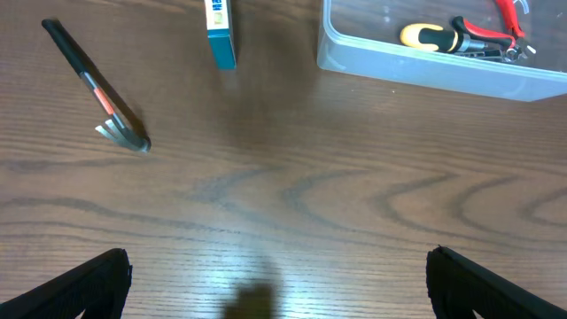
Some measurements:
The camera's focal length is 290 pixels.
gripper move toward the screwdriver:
right 0.165 m, then up 0.054 m, then forward 0.294 m
